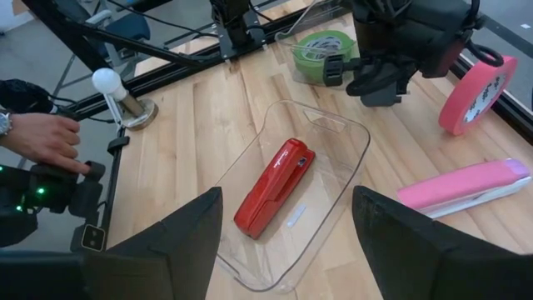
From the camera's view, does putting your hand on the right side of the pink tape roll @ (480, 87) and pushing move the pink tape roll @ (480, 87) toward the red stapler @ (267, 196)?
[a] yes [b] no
[a]
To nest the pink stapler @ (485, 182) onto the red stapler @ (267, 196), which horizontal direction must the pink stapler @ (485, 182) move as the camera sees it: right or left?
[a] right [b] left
[b]
